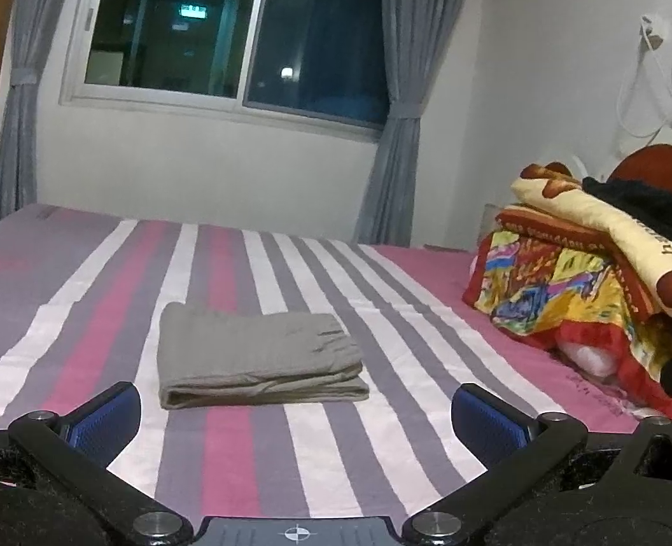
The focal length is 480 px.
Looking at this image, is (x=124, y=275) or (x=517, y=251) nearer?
(x=124, y=275)

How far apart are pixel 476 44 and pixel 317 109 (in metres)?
0.96

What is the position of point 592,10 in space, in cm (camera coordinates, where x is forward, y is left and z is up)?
(145.2, -101.4, 100.8)

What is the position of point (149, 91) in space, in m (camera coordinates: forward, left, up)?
(1.957, 0.839, 0.836)

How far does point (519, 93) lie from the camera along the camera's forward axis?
77.71 inches

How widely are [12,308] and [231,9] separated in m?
1.86

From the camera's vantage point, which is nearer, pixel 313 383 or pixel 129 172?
pixel 313 383

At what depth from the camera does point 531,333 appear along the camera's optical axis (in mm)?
1010

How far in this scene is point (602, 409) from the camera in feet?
2.48

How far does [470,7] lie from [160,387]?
2.49 metres

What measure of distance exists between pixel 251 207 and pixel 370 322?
142.3 centimetres

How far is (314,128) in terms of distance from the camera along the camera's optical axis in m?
2.24

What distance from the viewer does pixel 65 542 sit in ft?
0.16

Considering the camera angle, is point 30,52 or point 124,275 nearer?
point 124,275

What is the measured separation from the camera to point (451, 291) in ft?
4.23

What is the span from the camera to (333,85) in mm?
2234

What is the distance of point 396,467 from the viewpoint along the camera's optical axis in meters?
0.52
